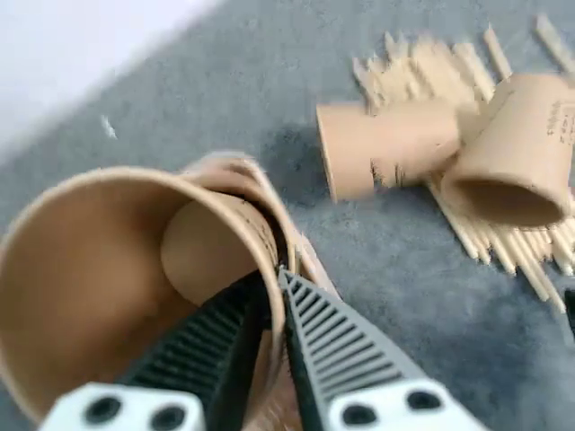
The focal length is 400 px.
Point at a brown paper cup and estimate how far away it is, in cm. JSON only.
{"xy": [504, 168], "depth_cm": 22.7}
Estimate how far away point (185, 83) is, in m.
0.371
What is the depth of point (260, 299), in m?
0.122
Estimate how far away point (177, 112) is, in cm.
36.5
